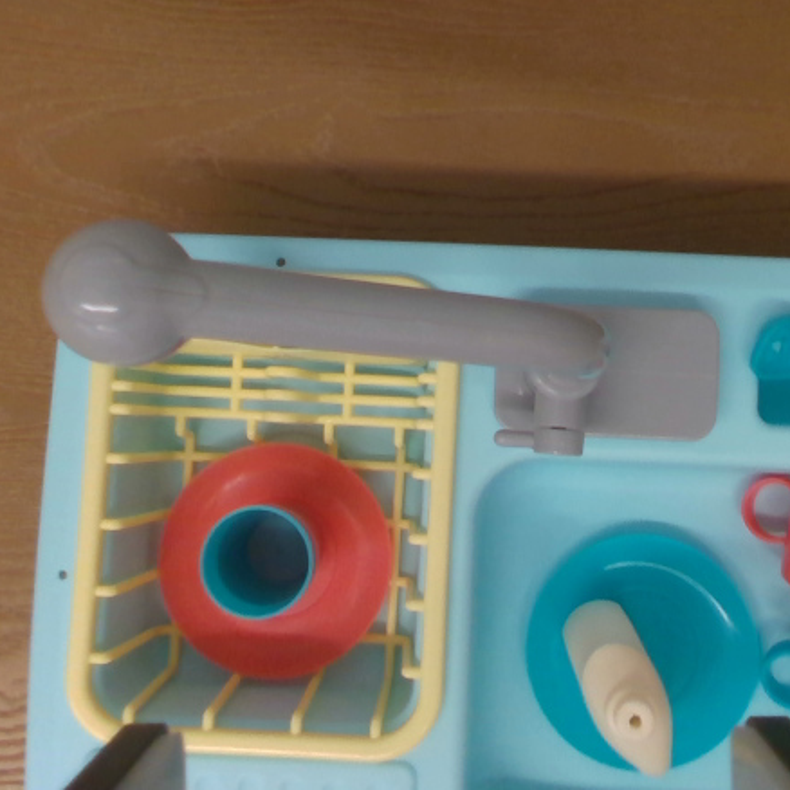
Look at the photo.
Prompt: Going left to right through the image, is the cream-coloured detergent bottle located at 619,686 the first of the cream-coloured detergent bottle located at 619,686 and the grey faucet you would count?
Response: No

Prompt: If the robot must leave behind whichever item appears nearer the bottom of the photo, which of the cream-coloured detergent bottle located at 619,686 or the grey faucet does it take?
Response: The grey faucet

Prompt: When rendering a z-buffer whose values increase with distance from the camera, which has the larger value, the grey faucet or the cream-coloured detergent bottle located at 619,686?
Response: The cream-coloured detergent bottle

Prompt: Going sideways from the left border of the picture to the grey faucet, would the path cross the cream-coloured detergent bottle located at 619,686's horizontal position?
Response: No

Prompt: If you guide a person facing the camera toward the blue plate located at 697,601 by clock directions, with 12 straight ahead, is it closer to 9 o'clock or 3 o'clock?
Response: 9 o'clock

